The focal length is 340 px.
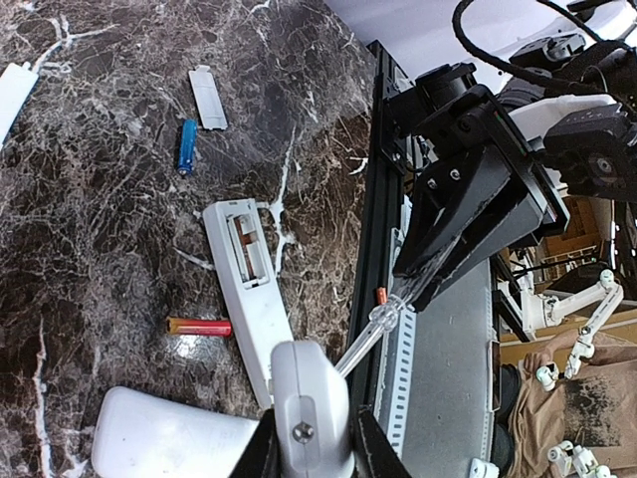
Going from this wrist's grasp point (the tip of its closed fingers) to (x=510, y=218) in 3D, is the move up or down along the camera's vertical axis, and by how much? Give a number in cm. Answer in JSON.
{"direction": "up", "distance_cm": 6.5}

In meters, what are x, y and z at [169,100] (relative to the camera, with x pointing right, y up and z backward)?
(-0.106, 0.106, -0.229)

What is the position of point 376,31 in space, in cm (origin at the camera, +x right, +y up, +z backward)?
(13.0, 40.6, -57.1)

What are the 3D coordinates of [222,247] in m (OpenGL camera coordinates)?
(-0.057, -0.005, -0.217)

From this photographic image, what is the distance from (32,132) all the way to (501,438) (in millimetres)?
1065

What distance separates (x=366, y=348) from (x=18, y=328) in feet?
0.584

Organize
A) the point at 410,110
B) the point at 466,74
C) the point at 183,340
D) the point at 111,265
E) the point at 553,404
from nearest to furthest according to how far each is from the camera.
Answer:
the point at 111,265
the point at 183,340
the point at 466,74
the point at 410,110
the point at 553,404

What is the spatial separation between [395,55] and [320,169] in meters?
0.449

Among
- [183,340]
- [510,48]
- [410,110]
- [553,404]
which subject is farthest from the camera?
[553,404]

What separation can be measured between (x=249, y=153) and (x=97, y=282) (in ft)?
0.529

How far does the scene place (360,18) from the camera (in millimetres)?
546

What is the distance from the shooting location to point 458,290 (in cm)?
54.5

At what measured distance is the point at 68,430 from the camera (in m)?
0.131

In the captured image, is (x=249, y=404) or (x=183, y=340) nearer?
(x=183, y=340)

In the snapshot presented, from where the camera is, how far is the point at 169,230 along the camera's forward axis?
0.687 feet

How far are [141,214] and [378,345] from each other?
26.5 cm

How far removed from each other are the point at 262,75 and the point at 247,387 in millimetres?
284

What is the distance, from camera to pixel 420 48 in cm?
59.8

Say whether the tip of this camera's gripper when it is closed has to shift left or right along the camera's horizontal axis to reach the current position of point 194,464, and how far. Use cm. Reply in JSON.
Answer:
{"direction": "left", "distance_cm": 6.9}

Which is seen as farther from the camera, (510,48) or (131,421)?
(510,48)

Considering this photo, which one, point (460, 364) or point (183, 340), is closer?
point (183, 340)

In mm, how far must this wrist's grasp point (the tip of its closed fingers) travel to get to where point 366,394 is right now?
248

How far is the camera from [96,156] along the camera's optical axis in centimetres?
18.0

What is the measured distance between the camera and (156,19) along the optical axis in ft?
0.755

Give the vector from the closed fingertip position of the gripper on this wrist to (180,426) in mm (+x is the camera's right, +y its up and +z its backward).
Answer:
(-76, -51, -72)

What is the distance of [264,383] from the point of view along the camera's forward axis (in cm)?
21.4

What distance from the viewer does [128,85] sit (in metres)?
0.204
